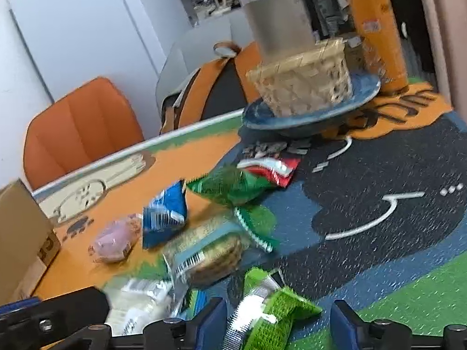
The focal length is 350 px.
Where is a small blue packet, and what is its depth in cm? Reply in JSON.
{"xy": [165, 215], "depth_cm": 27.4}
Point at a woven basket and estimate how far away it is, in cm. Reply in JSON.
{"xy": [309, 81], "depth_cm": 32.3}
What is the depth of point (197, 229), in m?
0.247
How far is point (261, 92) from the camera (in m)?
0.355
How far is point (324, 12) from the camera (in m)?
2.745
